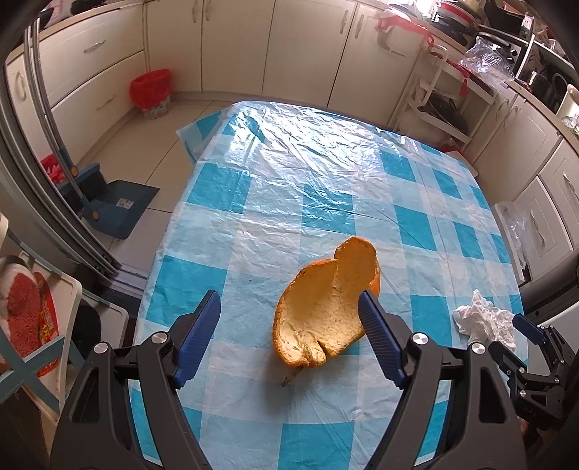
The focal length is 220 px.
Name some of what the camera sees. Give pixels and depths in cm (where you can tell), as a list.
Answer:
- tissue (484,322)
- large curved orange peel (325,307): 14.8 cm
- red bin (151,92): 81.8 cm
- blue-and-white checked tablecloth (289,203): 21.9 cm

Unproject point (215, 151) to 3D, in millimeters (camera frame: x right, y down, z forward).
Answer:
(-84, -97, 237)

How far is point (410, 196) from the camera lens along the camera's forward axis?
0.261 m

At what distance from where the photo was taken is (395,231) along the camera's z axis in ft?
0.731

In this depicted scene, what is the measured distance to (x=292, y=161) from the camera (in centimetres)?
25.2

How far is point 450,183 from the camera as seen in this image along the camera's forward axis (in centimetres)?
30.2

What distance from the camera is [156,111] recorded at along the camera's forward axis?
0.929 m

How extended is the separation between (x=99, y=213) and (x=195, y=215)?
646mm

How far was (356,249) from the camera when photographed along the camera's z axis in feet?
0.548

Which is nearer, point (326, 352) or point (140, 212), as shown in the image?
point (326, 352)

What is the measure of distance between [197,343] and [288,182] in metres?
0.187

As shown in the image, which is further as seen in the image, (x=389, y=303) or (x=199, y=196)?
(x=199, y=196)

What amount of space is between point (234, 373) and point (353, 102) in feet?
4.160

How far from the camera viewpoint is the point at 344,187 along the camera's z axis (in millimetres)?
244

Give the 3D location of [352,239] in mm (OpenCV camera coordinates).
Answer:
(51, 4, 170)

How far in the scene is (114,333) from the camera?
30.8 cm

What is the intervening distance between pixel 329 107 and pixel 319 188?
1085 millimetres
